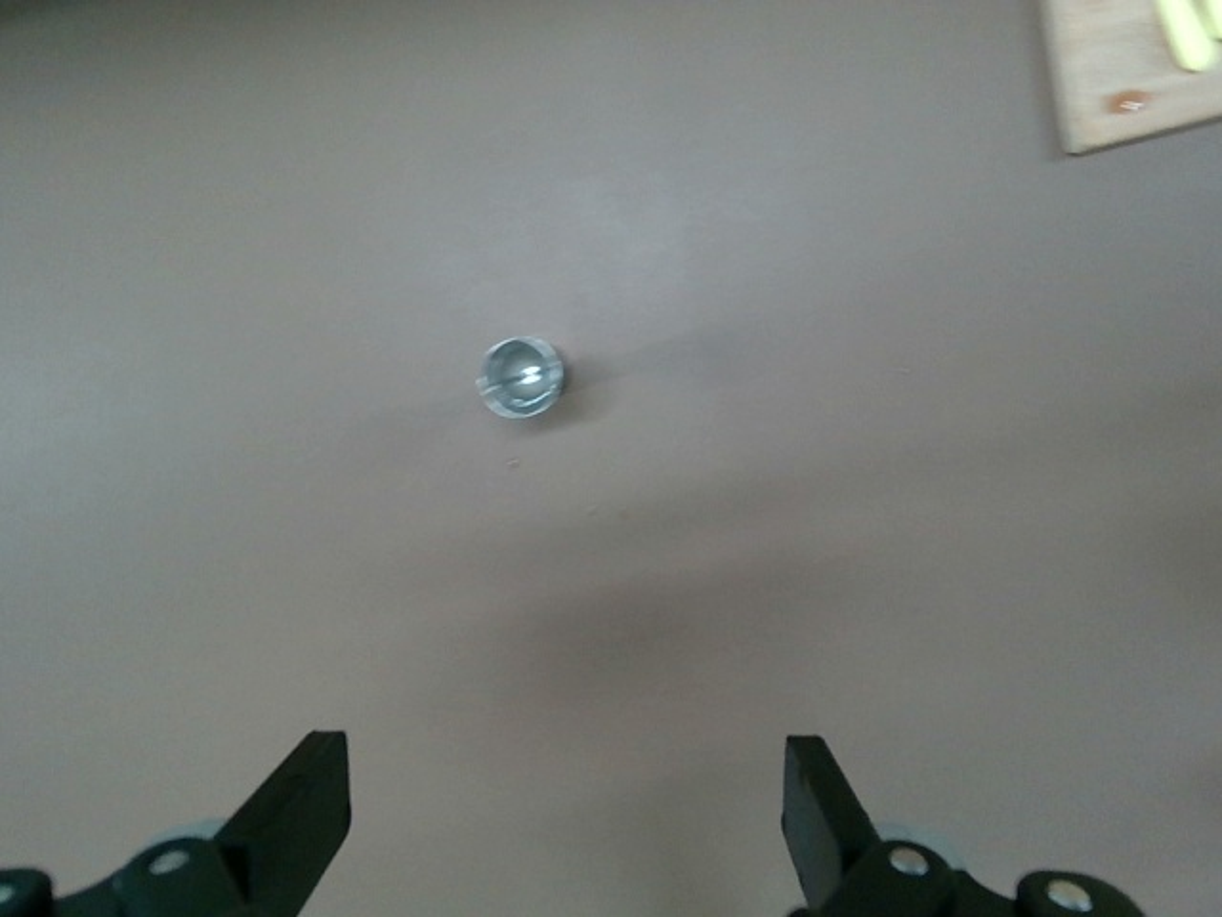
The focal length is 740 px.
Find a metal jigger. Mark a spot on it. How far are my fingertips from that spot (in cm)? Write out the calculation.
Where the fingertips would meet: at (571, 746), depth ~ 16.4 cm
Metal jigger: at (520, 375), depth ~ 53.3 cm
Ahead = object depth - fingertip depth = 53.3 - 16.4 = 36.9 cm
Right of the fingertips ~ -6.0 cm
Down from the fingertips ~ -12.8 cm
Distance = sqrt(ahead**2 + right**2 + down**2) = sqrt(36.9**2 + (-6.0)**2 + (-12.8)**2) = 39.5 cm
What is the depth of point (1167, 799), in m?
0.600
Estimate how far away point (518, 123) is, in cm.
52.8
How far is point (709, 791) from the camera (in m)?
0.612
